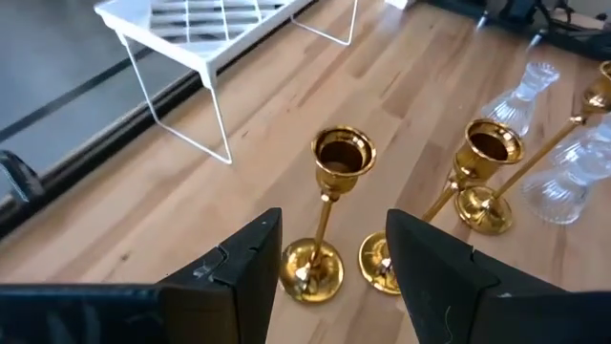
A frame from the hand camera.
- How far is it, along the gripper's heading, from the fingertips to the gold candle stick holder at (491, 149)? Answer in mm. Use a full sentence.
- Only counting the approach direction, the gold candle stick holder at (491, 149) is forward of the fingertip plane by 73mm.
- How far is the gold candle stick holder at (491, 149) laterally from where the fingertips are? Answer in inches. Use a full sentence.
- Taken left-right from the claw, the gold candle stick holder at (491, 149) is located 3.7in right.
